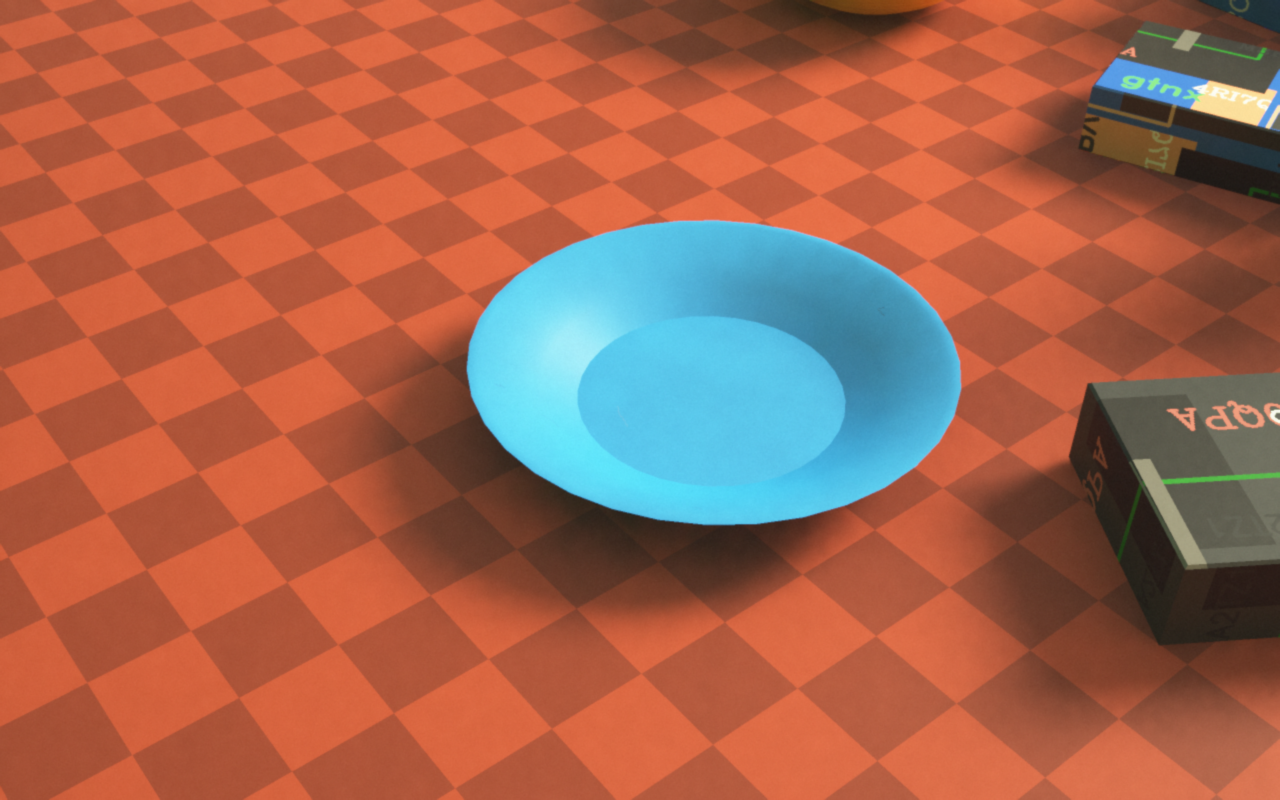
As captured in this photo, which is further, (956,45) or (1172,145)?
(956,45)

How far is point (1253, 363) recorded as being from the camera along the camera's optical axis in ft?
1.519

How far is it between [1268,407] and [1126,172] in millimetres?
180

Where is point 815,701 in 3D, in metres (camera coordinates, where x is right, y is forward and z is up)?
(0.044, 0.357, -0.075)

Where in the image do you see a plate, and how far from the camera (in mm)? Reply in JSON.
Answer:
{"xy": [714, 372], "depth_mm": 452}

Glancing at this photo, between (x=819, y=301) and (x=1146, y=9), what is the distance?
0.305 m

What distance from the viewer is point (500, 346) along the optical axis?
44.0cm

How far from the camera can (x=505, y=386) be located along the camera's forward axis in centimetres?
42.7

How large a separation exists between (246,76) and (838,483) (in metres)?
0.351

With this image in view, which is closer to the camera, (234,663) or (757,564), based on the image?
(234,663)

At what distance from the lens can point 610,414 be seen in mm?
436

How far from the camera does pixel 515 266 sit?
0.504 metres

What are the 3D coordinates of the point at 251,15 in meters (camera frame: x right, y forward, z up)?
(-0.178, 0.661, 0.176)

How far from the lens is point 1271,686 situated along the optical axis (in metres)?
0.361

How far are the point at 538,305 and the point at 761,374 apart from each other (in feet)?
0.244

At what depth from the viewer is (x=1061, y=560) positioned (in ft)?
1.296

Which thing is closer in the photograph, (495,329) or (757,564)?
(757,564)

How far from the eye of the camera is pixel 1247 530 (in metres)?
0.362
